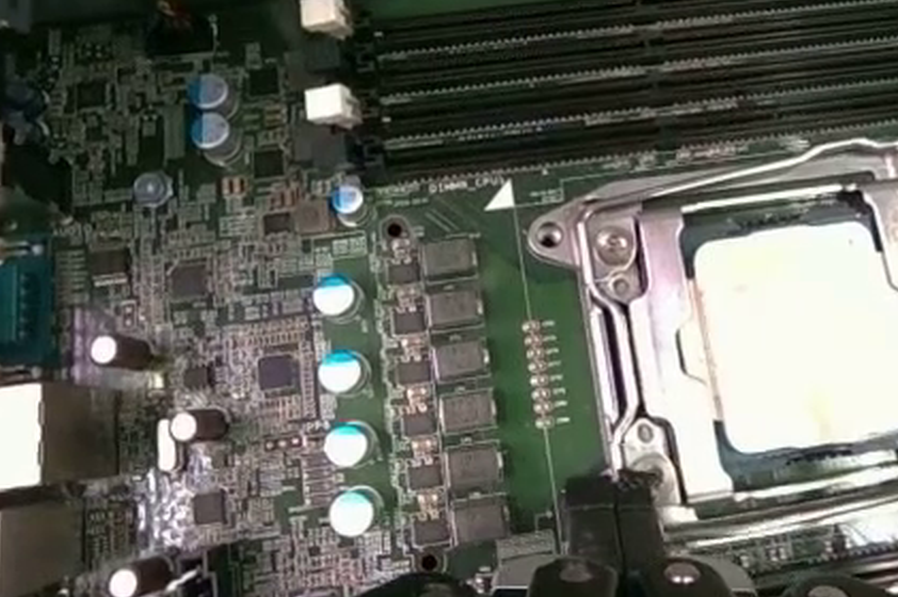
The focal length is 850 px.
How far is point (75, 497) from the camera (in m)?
0.16
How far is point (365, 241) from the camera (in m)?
0.18
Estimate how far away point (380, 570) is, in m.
0.16
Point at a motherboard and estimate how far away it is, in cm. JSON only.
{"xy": [201, 310], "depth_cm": 17.2}
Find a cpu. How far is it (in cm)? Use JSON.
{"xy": [811, 335], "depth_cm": 17.0}
